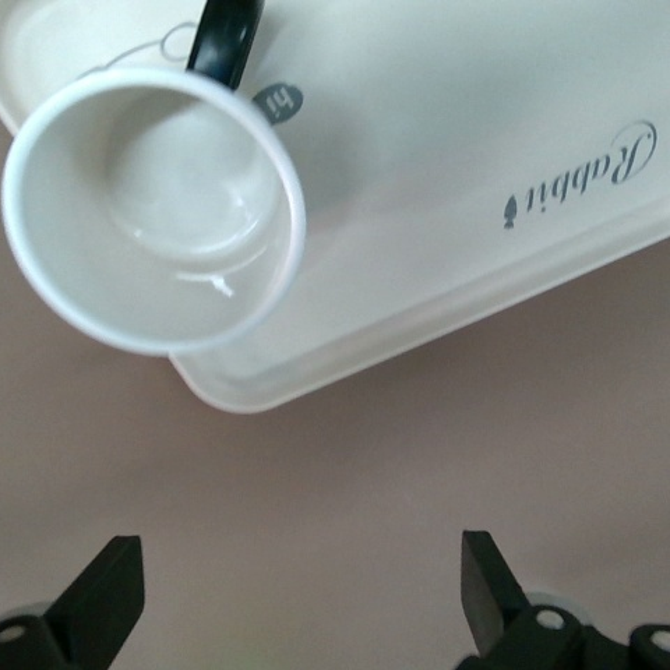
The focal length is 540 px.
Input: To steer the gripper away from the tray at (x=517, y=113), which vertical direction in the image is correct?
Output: Down.
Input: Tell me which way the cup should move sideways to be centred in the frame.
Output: Right.
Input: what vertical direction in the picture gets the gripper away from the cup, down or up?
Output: Down.
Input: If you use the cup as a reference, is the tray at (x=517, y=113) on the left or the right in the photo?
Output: Right.
